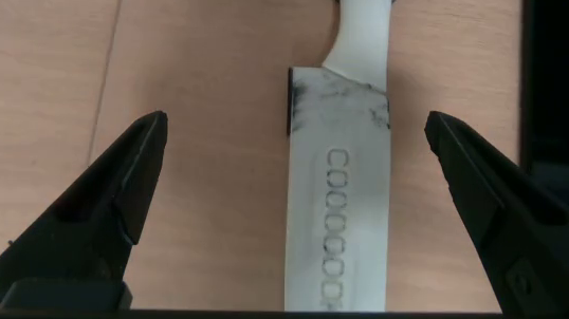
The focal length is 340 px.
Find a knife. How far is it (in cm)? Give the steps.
Pixel: (340, 114)
Endpoints: (289, 122), (389, 126)
Size in pixels = √((389 − 289)² + (126 − 122)²) = 100 px
Physical size ≈ 4.5 cm
Distance = focal length × physical size / size in pixels = 340 × 4.5 / 100 = 15.3 cm
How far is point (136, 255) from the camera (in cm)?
15.1
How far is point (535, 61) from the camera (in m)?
0.170
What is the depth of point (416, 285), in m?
0.151
